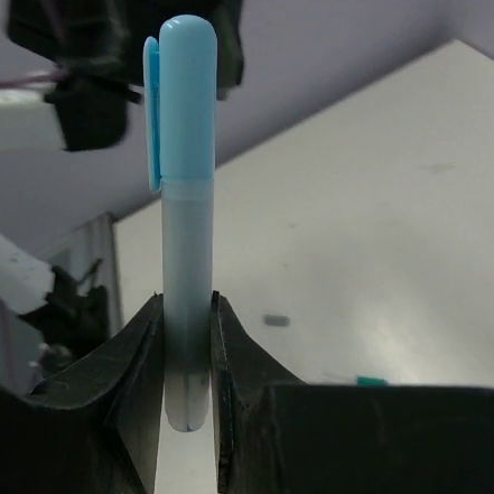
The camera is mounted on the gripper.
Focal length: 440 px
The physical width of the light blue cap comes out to 0.019 metres.
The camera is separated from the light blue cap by 0.111 metres.
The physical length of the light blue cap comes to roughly 0.040 metres.
